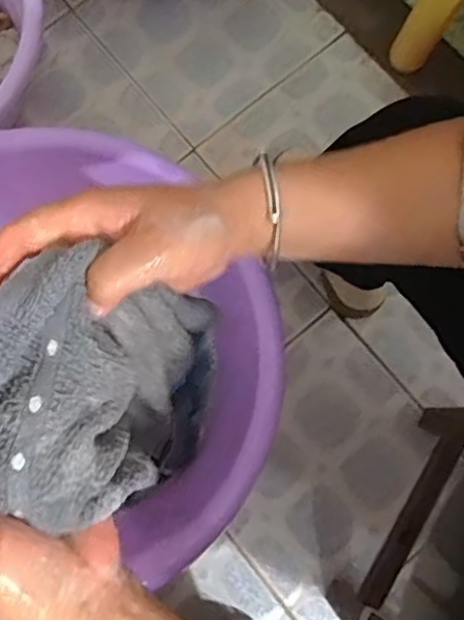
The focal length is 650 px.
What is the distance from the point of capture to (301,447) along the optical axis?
868mm

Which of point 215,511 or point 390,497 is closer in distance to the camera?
point 215,511

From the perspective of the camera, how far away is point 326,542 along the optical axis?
85.1 cm

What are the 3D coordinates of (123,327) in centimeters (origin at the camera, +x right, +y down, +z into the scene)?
(-5.8, 0.8, 33.3)

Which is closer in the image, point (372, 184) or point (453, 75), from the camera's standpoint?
point (372, 184)

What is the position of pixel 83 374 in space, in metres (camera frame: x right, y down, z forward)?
(-0.069, 0.029, 0.295)

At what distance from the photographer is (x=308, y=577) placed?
84.4 centimetres

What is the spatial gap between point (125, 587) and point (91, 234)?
166 mm

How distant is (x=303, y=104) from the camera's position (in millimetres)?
918

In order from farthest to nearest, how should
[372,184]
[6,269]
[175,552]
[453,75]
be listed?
[453,75] → [175,552] → [372,184] → [6,269]

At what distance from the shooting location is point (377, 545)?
842 millimetres

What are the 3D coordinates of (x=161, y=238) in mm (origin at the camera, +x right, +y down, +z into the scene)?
(-33, -33, 293)

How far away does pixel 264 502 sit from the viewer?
0.860m

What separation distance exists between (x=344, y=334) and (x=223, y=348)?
336mm

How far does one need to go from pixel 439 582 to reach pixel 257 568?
29.6 centimetres

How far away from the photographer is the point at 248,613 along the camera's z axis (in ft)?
2.725

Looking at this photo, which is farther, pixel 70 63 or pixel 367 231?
pixel 70 63

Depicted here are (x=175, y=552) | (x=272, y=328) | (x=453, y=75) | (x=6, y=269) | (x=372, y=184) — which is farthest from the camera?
(x=453, y=75)

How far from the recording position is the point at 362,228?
363mm

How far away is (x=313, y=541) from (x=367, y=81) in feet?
2.102

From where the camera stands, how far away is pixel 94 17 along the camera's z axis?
0.935m

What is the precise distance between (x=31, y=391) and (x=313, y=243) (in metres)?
0.173

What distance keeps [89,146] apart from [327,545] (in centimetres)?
59.0
